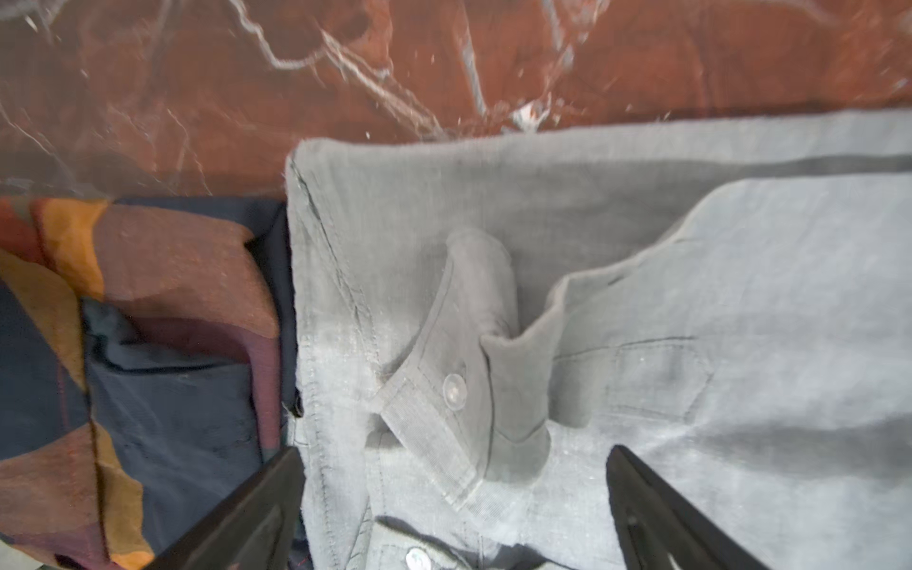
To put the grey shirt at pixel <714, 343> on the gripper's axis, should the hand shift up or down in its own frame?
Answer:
Up.
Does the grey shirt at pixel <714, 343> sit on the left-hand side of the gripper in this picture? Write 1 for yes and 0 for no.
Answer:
0
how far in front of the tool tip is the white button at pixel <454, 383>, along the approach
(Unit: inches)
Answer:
Approx. 0.9 in.
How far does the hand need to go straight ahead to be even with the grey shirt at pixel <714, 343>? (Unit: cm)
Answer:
Approx. 2.3 cm.
